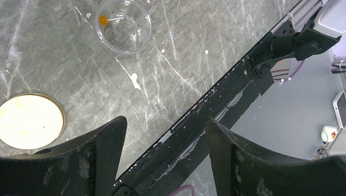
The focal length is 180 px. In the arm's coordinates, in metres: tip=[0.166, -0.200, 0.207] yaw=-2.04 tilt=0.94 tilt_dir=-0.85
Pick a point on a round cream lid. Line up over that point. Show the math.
Round cream lid: pixel (29, 121)
Going straight down, the gripper lands at: (121, 104)
Error right in the image ≈ -0.136 m
Error up in the image ≈ -0.022 m
Image right, in the arm's axes = (cos(yaw), sin(yaw)) = (cos(-2.04), sin(-2.04)) = (-0.452, -0.892)
Image up, in the arm's axes = (-sin(yaw), cos(yaw)) = (0.892, -0.452)
Move = error right × image right + error up × image up = -0.136 × (-0.452, -0.892) + (-0.022) × (0.892, -0.452) = (0.042, 0.131) m
Goal = tip + move = (0.166, -0.200) + (0.042, 0.131) = (0.208, -0.069) m
Distance to move = √(0.042² + 0.131²) = 0.138 m
Lined up to begin with (within 0.02 m)? 0.138 ≥ 0.02, so no
